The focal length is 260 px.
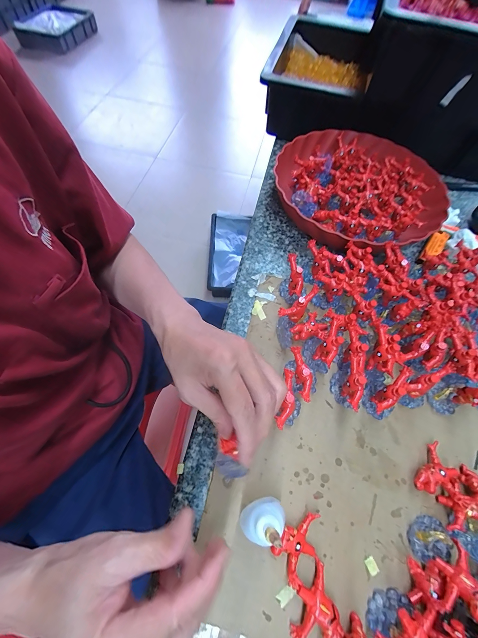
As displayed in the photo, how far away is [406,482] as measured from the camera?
0.241m

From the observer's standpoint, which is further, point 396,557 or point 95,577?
point 396,557

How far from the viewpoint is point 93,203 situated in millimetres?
248

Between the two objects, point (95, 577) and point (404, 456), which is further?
point (404, 456)

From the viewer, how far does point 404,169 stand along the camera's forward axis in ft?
1.267

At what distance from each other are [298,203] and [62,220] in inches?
10.84

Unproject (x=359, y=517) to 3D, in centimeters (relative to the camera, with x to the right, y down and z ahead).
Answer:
(10.5, 17.3, 22.7)

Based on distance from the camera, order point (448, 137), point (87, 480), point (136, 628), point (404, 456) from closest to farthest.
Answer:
point (136, 628), point (404, 456), point (87, 480), point (448, 137)

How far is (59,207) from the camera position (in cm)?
23.3

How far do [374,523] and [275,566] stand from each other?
9.2cm

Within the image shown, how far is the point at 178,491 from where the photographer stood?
0.233 metres

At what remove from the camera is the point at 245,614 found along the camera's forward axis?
19.5 centimetres

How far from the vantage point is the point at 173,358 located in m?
0.210

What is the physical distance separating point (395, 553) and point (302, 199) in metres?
0.378

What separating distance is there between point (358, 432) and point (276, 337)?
0.126m

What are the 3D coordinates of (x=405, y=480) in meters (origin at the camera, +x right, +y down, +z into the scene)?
(0.155, 0.150, 0.241)

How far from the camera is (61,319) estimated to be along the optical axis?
0.226 m

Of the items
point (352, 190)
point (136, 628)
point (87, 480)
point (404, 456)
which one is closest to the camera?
point (136, 628)

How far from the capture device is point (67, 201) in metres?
0.234

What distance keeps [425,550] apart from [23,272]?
38.3cm

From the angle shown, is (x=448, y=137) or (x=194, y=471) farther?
(x=448, y=137)

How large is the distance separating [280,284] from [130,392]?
0.255m

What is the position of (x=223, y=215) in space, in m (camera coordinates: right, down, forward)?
(-0.077, -0.501, 1.258)
